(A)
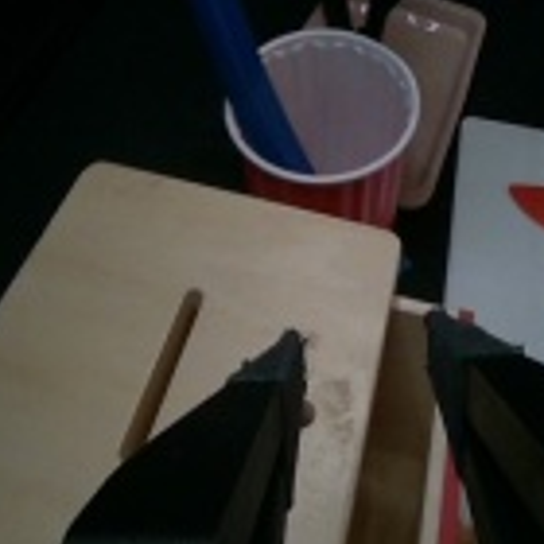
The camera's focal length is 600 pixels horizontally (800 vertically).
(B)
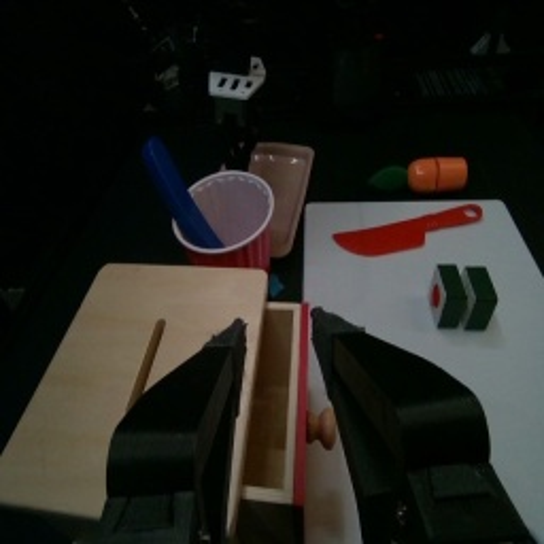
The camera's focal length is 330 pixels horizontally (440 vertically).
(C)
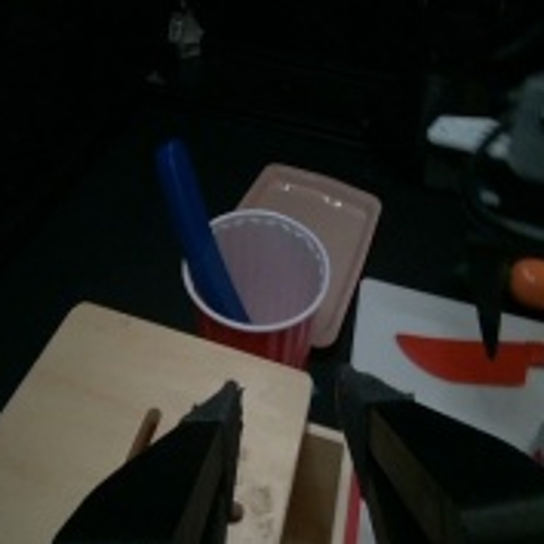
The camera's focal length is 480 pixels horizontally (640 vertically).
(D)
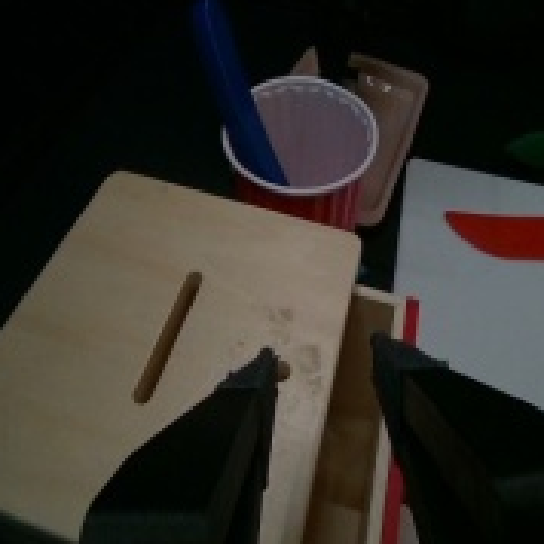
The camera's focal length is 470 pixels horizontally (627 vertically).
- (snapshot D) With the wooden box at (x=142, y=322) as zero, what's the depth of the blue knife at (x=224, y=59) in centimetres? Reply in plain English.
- The additional distance from the camera to the blue knife at (x=224, y=59), beyond the wooden box at (x=142, y=322), is 7 cm.
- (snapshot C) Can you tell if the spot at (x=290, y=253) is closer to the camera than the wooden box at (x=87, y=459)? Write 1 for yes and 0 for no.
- 0
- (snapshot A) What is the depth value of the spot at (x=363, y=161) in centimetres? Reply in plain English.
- The spot at (x=363, y=161) is at a depth of 35 cm.
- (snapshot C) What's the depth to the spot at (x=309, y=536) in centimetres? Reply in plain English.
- The photo places the spot at (x=309, y=536) at a depth of 29 cm.
